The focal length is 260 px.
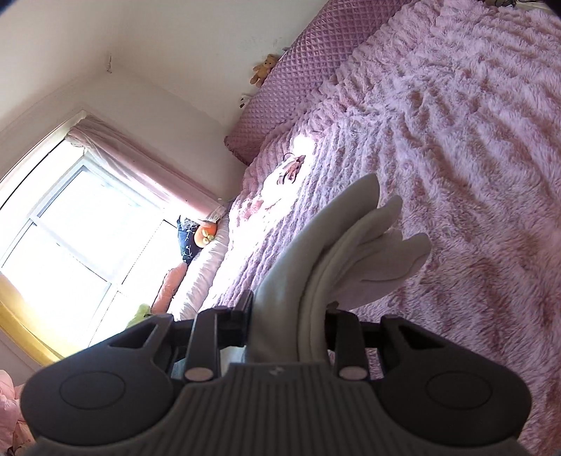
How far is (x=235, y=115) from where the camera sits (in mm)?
2300

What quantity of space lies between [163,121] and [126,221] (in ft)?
3.22

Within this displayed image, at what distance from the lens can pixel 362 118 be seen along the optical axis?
3.278ft

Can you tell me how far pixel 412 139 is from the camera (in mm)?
531

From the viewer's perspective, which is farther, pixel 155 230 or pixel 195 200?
pixel 155 230

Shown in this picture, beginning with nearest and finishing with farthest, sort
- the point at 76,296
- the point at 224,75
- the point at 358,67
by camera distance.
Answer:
the point at 358,67, the point at 76,296, the point at 224,75

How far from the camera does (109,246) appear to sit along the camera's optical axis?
2.01 m

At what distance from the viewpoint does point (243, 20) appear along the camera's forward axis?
1.60 meters

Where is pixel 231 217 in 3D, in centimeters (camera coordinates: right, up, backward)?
(-30.2, 12.1, -173.5)

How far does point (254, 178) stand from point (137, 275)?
1328 mm

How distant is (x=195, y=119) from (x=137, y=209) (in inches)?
40.74

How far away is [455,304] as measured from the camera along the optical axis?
0.809ft

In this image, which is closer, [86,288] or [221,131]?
[86,288]

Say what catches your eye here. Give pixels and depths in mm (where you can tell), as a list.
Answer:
- quilted mauve headboard (309,81): 1632 mm
- bright window (69,218)

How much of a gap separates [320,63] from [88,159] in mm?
2363

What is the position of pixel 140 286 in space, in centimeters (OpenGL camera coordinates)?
(-118.0, -43.9, -204.5)

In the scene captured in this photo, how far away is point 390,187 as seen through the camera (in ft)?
1.73

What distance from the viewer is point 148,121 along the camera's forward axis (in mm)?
1959
